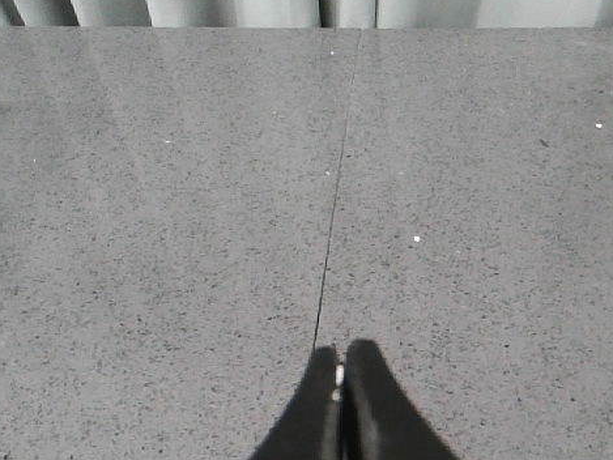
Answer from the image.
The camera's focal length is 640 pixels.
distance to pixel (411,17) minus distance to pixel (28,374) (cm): 26.3
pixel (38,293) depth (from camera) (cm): 45.7
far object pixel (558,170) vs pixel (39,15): pixel (39,15)
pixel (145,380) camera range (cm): 40.2
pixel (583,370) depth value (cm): 38.0
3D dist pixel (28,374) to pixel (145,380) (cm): 7.4
